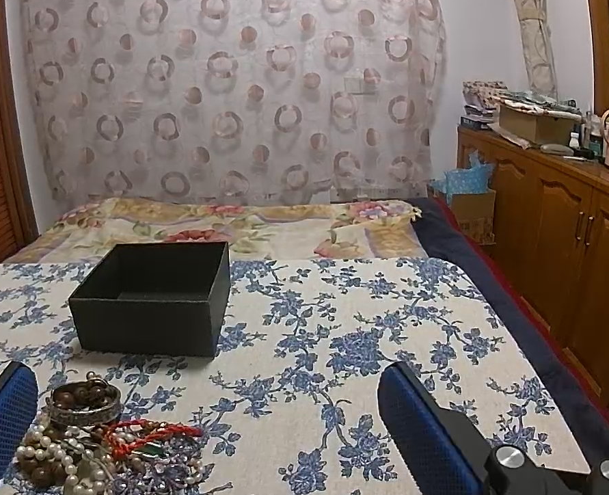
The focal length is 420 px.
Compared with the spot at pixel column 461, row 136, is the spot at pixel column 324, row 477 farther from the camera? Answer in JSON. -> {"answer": false}
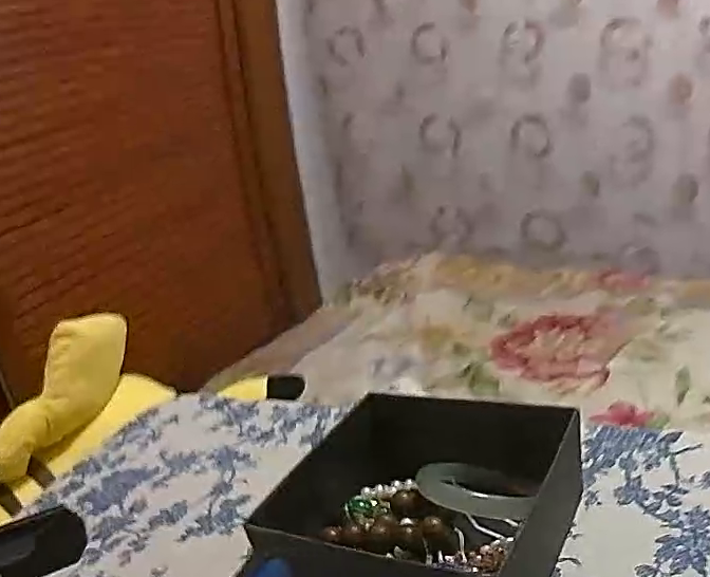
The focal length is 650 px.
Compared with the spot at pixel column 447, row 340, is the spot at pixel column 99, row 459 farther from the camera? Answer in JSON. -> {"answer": false}
